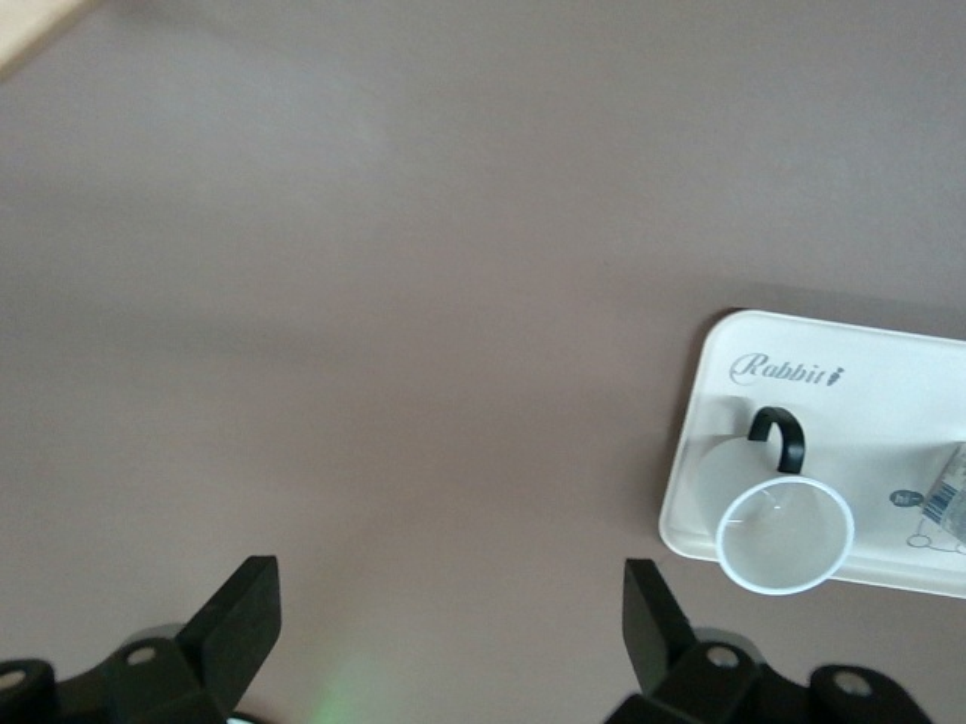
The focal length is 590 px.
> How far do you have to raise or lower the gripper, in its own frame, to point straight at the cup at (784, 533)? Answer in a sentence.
Shift 0.099 meters down.
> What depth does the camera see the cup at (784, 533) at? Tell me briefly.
Somewhere near 0.473 meters.
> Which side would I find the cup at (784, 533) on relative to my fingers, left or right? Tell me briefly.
Should be right.
